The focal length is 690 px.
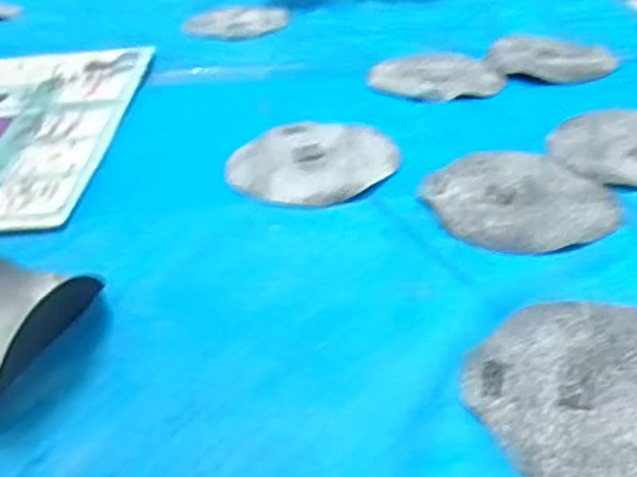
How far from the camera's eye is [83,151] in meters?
0.653

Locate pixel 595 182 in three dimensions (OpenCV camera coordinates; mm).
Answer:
(222, -45, 544)

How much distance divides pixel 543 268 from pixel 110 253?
308mm

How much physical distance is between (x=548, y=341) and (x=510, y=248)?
0.092 m

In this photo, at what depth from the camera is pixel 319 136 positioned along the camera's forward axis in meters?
0.639

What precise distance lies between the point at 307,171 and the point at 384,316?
196 millimetres

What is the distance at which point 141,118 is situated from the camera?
2.285 ft

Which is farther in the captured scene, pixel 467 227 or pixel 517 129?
pixel 517 129

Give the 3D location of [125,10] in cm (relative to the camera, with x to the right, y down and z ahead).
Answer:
(-26.4, -31.3, 96.7)

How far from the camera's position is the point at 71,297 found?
0.441m

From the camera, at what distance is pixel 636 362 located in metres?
0.382

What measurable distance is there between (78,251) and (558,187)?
36.9 centimetres

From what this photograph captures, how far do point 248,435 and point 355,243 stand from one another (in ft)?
0.569

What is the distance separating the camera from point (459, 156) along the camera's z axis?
59.2 cm

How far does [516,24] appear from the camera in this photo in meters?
0.880

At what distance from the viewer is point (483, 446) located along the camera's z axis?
346 mm

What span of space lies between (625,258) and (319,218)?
0.220 m

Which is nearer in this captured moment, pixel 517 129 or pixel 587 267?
pixel 587 267

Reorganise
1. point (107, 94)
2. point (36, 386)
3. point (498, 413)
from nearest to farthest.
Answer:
point (498, 413) → point (36, 386) → point (107, 94)

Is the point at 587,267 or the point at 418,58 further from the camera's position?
the point at 418,58

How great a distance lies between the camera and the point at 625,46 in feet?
2.584

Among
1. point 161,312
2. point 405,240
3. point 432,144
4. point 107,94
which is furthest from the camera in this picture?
point 107,94

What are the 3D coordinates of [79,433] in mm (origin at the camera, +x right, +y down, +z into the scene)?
(-128, 105, 381)
